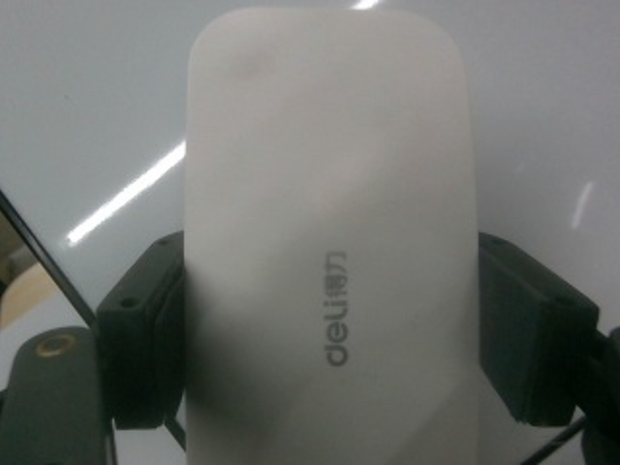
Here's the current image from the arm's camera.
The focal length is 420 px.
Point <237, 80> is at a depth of 0.091 m.
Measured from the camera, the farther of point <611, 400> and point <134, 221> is point <134, 221>.
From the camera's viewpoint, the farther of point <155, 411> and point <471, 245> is point <471, 245>.
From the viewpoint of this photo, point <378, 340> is 0.088 m away.
